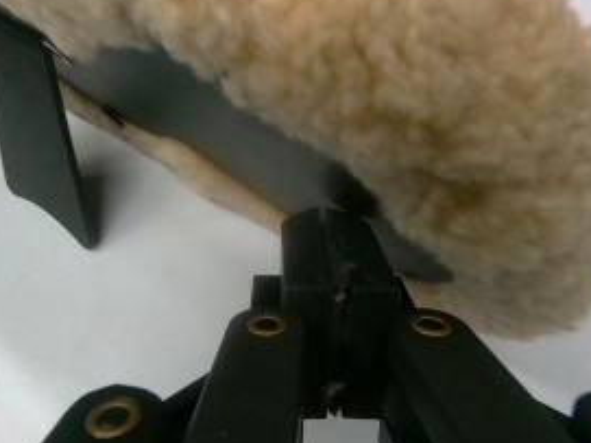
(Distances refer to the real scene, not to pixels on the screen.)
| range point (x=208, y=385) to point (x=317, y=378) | 2.7 cm |
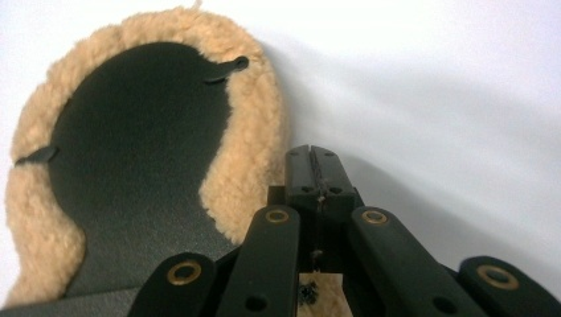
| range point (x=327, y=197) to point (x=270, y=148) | 4.7 cm |
